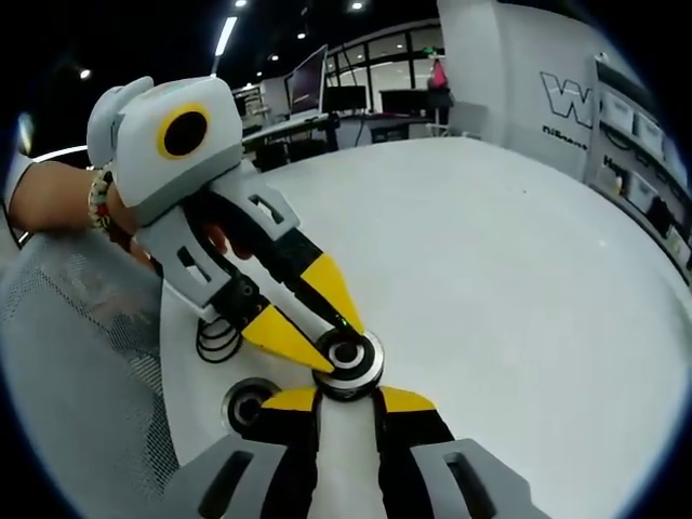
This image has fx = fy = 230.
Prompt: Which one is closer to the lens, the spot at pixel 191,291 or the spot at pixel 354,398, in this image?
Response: The spot at pixel 191,291 is nearer.

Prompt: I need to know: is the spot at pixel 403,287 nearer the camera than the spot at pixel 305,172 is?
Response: yep

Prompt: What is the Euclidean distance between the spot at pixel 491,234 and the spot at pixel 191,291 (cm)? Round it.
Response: roughly 28 cm

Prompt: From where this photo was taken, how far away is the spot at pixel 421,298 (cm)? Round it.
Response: Its depth is about 17 cm.

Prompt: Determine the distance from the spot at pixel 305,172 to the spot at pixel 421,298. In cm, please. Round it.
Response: That's roughly 40 cm.

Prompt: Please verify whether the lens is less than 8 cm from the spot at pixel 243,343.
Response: nope

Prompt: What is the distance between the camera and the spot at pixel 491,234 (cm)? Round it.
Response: The spot at pixel 491,234 sits about 23 cm away.

